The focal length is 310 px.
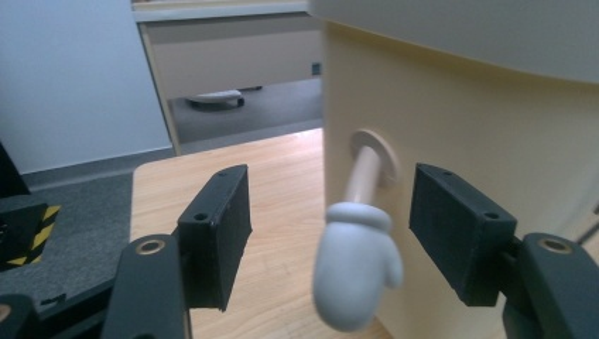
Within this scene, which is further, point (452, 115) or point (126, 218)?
point (126, 218)

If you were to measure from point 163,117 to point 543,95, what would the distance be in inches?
60.91

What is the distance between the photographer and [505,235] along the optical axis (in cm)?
7.1

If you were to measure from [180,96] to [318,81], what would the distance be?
4.128ft

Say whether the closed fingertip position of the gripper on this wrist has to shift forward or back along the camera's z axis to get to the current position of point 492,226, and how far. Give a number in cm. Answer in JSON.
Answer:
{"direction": "back", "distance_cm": 4.3}

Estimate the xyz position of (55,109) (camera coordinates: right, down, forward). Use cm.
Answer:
(-100.4, -24.7, 125.0)

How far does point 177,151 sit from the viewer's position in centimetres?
156.1

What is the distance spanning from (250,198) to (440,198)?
0.385 m

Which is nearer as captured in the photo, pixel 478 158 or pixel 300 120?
pixel 478 158

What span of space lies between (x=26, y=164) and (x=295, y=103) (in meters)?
1.464

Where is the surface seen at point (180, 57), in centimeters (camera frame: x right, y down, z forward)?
(-53.6, -50.1, 136.4)

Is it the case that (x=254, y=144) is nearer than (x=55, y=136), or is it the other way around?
(x=254, y=144)

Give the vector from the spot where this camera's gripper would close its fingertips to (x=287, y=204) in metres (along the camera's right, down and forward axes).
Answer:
(-0.028, 0.042, 0.330)

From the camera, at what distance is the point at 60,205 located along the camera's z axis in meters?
1.280

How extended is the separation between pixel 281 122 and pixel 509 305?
1850 mm

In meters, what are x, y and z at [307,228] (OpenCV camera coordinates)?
(0.009, 0.077, 0.405)

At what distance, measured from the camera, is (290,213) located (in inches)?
16.80

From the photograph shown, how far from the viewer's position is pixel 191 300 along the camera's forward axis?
0.249ft

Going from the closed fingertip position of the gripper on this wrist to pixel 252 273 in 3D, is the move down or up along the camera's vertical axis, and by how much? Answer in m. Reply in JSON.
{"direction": "down", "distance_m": 0.110}

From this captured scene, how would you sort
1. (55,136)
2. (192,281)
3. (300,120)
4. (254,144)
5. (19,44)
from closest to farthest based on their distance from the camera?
(192,281), (254,144), (19,44), (55,136), (300,120)

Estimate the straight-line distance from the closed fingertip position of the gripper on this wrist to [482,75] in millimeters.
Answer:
80

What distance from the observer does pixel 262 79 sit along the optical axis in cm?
155.7

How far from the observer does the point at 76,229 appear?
1170 millimetres

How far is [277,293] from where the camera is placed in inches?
12.90

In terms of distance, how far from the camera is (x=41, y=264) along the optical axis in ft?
3.416

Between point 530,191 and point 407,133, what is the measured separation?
0.200 ft

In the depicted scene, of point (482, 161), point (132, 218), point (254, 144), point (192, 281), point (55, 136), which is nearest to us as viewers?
point (192, 281)
